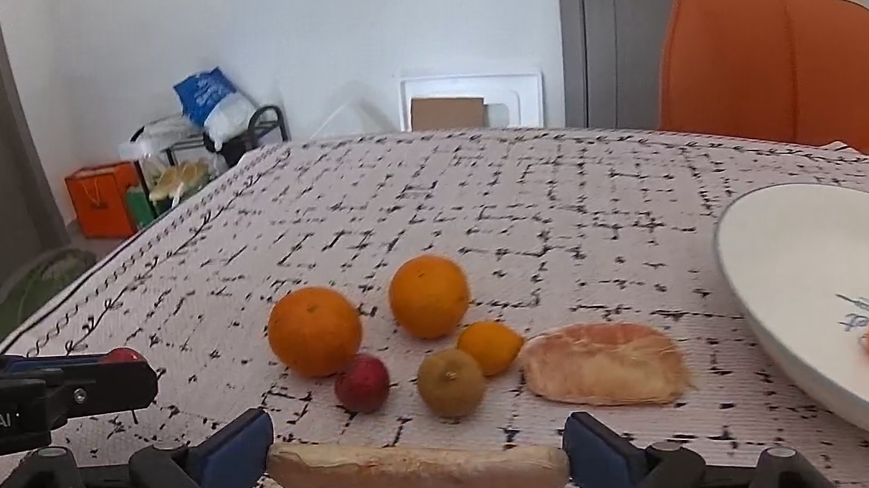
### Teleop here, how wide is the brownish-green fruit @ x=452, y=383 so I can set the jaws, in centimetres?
2.6

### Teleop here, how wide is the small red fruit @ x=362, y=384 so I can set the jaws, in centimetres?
2.5

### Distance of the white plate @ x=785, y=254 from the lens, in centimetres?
24.4

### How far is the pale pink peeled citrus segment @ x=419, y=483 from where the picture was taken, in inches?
4.7

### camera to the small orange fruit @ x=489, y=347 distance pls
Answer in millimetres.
221

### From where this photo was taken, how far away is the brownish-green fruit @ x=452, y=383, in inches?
7.9

